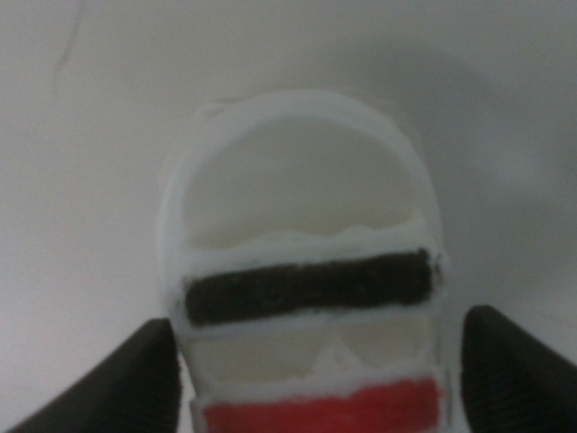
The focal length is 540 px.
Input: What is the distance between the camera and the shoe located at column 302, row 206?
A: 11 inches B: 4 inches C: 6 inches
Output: B
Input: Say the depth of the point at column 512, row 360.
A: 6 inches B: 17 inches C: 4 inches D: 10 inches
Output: C
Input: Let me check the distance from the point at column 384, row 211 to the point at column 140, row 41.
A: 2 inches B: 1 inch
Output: A
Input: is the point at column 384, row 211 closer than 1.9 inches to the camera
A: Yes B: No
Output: B
